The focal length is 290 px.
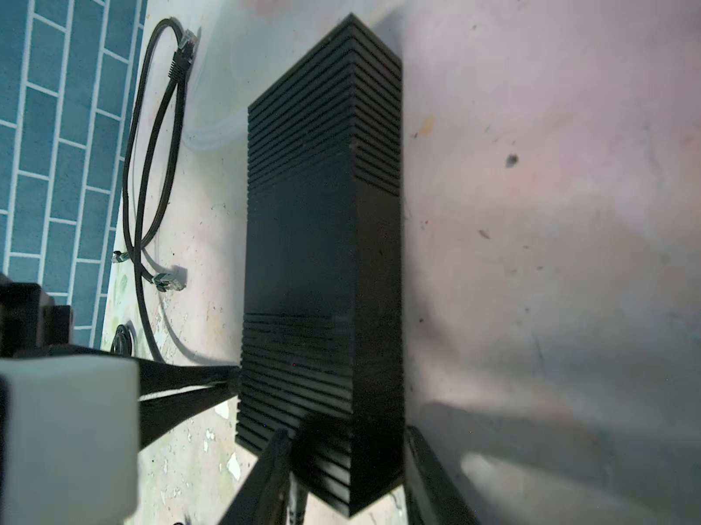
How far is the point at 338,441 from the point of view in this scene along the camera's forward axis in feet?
0.278

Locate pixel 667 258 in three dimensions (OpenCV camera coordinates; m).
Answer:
(0.066, -0.001, 0.063)

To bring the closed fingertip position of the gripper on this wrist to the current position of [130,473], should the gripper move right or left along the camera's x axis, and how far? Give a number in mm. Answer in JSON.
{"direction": "left", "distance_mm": 39}

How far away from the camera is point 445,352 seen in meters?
0.092

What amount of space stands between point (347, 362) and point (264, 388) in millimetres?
46

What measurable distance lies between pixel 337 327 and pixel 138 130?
50.7 cm

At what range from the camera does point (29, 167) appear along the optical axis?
46.4 centimetres

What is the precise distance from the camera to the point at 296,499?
0.306ft

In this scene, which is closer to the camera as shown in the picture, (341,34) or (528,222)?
(528,222)

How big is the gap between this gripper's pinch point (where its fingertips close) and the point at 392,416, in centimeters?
1.9

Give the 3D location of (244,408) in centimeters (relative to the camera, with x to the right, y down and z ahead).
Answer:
(-4.5, 5.8, 12.1)

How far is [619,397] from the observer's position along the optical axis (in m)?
0.065

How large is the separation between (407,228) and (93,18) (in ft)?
2.238

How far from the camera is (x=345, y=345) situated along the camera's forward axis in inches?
3.48

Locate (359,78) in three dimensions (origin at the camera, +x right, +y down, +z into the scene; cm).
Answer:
(0.3, -5.8, 10.1)

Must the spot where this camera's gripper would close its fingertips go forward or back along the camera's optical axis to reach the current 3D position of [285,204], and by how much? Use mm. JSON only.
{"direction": "forward", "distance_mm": 25}

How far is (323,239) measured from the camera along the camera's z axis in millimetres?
100

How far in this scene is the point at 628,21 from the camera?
0.238 ft

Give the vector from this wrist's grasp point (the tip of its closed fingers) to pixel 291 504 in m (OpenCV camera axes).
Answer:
(-0.015, 0.019, 0.000)

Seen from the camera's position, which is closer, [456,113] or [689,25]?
[689,25]

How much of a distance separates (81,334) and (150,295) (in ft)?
1.283

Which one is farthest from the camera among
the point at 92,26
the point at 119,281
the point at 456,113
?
the point at 92,26

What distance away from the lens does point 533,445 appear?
74 millimetres

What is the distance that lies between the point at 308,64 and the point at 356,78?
0.026m

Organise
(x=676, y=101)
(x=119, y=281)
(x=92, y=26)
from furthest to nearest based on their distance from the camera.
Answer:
(x=92, y=26), (x=119, y=281), (x=676, y=101)

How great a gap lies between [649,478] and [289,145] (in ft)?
0.443
